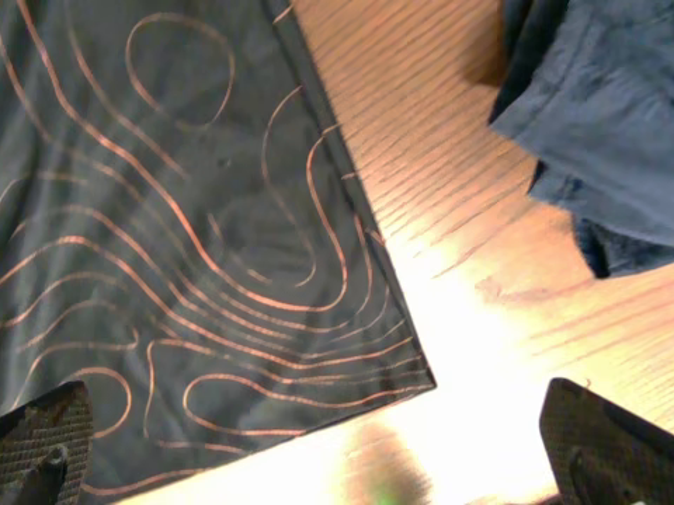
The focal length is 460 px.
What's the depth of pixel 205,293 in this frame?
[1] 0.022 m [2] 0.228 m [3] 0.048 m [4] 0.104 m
[2] 0.228 m
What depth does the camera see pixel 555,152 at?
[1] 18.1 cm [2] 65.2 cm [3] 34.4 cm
[1] 18.1 cm
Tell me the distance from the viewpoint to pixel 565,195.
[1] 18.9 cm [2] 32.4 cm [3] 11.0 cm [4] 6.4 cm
[1] 18.9 cm
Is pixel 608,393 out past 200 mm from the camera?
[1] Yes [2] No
[1] Yes
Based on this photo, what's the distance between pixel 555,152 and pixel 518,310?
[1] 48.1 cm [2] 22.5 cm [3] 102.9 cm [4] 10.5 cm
[4] 10.5 cm
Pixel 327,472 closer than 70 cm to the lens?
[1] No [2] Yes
[2] Yes
